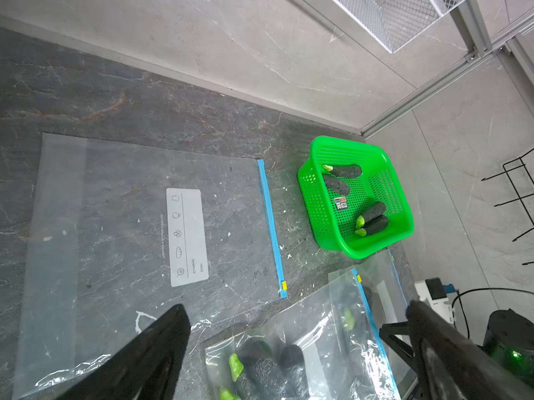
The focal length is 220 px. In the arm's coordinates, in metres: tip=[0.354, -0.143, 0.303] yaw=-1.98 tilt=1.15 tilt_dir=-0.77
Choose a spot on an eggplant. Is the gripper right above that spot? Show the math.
Eggplant: pixel (291, 357)
Where the gripper would land: (161, 332)
Error right in the image: about 0.211 m
Error up in the image: about -0.034 m
Image right, in the arm's axes = (cos(yaw), sin(yaw)) = (cos(-1.98), sin(-1.98)) = (-0.398, -0.917)
Image up, in the arm's axes = (-sin(yaw), cos(yaw)) = (0.917, -0.398)
Move = error right * image right + error up * image up = 0.211 * (-0.398, -0.917) + (-0.034) * (0.917, -0.398) = (-0.115, -0.180) m
Goal = tip + move = (0.354, -0.143) + (-0.115, -0.180) = (0.239, -0.323) m
Length of the move = sqrt((-0.115)^2 + (-0.180)^2) = 0.214 m
Lined up (within 0.02 m)? 0.214 >= 0.02, so no
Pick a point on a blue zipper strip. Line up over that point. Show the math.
Blue zipper strip: pixel (260, 161)
Where the gripper would land: (161, 332)
Error right in the image: about 0.107 m
Error up in the image: about 0.303 m
Image right, in the arm's axes = (cos(yaw), sin(yaw)) = (cos(-1.98), sin(-1.98)) = (-0.398, -0.917)
Image up, in the arm's axes = (-sin(yaw), cos(yaw)) = (0.917, -0.398)
Move = error right * image right + error up * image up = 0.107 * (-0.398, -0.917) + 0.303 * (0.917, -0.398) = (0.235, -0.219) m
Goal = tip + move = (0.354, -0.143) + (0.235, -0.219) = (0.589, -0.362) m
Length of the move = sqrt(0.235^2 + (-0.219)^2) = 0.321 m
Already lined up (within 0.02 m)? 0.321 >= 0.02, so no
